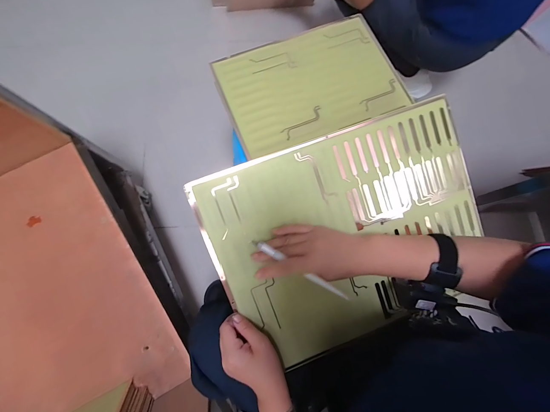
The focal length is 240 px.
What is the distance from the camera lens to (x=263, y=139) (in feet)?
1.420

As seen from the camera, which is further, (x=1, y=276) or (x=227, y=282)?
(x=1, y=276)

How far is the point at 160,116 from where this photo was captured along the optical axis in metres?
1.015

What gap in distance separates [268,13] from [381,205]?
1122 mm

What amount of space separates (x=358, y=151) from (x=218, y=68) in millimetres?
304

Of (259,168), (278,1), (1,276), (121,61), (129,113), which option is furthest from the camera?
(121,61)

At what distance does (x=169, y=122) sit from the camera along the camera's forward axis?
1.020 meters

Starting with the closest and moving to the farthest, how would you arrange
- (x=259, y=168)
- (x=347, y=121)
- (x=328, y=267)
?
(x=328, y=267) < (x=259, y=168) < (x=347, y=121)

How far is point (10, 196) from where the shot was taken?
1.658 feet

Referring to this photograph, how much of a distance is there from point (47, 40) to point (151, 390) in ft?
7.817

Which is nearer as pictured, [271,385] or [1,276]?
[271,385]

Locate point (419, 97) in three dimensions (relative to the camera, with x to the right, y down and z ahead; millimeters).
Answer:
(554, -418, 942)

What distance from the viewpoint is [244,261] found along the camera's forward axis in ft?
1.198

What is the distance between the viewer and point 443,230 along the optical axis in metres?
0.407

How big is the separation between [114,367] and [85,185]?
1.275 feet

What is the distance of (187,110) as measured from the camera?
3.471ft

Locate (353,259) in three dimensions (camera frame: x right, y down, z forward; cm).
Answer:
(10.4, 7.1, 32.4)

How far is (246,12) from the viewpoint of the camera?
41.79 inches

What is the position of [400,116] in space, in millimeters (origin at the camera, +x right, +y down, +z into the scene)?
(197, -140, 385)

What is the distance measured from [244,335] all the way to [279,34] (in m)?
1.241

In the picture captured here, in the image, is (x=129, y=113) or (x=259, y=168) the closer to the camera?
(x=259, y=168)

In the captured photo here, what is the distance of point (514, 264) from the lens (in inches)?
10.67
